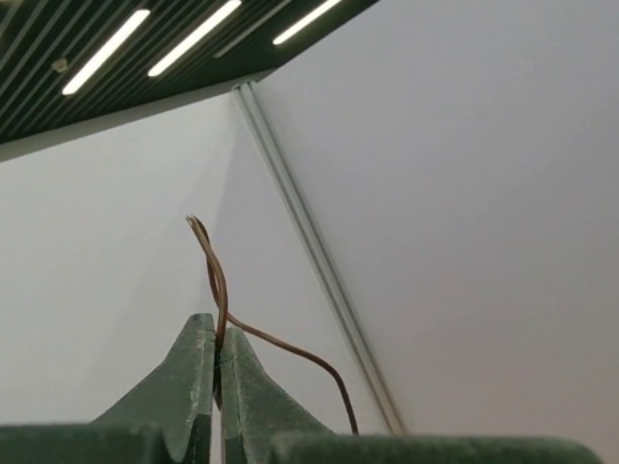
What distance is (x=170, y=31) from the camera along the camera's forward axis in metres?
3.592

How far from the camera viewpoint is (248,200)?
3.259ft

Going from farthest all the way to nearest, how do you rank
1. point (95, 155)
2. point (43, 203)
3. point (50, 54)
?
point (50, 54) → point (95, 155) → point (43, 203)

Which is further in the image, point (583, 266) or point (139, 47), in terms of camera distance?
point (139, 47)

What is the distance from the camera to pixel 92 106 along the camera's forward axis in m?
4.020

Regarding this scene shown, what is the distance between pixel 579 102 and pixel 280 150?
1.577ft

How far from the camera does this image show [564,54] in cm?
77.2

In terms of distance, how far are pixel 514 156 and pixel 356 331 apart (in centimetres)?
42.8

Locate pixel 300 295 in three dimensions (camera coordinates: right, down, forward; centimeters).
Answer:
(-1.9, 11.3, 103.2)

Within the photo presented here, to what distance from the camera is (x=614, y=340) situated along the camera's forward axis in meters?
0.846

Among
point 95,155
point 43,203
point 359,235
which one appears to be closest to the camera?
point 43,203

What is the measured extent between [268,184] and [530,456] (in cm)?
100.7

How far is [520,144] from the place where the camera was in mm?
833

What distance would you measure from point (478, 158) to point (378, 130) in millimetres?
160

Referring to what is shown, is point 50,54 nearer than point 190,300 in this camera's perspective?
No

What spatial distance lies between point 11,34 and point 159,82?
160.9 cm

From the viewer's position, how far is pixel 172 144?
2.956ft

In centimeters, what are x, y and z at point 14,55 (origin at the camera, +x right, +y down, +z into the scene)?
(-153.5, -92.7, 284.1)

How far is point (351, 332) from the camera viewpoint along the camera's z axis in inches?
43.08

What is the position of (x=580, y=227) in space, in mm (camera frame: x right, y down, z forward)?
(354, -5, 825)

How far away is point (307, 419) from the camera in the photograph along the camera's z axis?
8.5cm

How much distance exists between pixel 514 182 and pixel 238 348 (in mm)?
797

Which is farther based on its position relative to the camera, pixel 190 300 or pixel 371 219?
pixel 371 219
